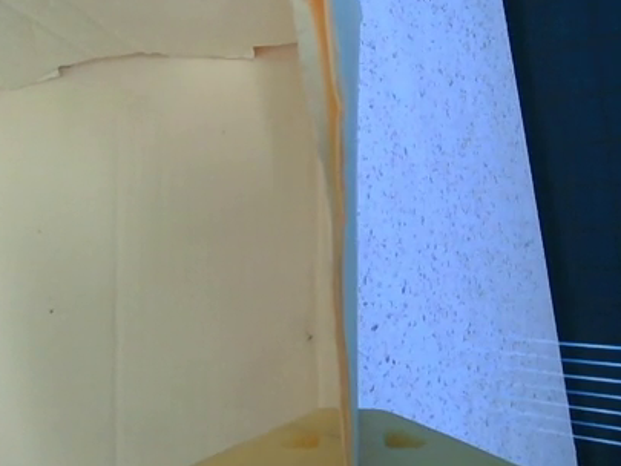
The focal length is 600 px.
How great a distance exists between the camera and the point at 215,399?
127mm

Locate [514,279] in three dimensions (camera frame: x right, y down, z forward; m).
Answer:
(0.151, 0.035, 0.436)

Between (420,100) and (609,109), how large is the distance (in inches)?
7.94

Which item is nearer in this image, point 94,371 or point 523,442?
point 94,371

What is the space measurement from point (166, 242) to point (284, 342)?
33 millimetres

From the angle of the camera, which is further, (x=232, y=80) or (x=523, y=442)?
(x=523, y=442)

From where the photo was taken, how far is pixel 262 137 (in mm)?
119

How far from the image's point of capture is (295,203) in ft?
0.387

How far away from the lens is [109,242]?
132 millimetres

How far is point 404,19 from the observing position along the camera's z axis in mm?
310

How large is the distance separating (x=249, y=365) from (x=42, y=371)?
0.050 meters

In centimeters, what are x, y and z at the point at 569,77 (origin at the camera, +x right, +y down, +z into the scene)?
(19.8, -11.9, 44.4)

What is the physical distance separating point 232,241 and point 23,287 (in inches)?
2.05

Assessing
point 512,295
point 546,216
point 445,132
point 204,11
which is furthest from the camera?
point 546,216

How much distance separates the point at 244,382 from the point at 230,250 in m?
0.027

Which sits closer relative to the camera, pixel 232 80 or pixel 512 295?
pixel 232 80

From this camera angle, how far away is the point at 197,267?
12.6 centimetres

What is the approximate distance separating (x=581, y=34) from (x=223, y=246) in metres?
0.401

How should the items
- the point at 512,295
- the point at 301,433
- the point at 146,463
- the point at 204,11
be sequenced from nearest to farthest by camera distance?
1. the point at 301,433
2. the point at 204,11
3. the point at 146,463
4. the point at 512,295

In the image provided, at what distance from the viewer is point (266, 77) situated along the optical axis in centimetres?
11.6

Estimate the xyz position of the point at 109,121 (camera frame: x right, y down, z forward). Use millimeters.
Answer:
(-43, -24, 129)

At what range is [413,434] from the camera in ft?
0.264

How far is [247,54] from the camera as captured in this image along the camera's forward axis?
115mm
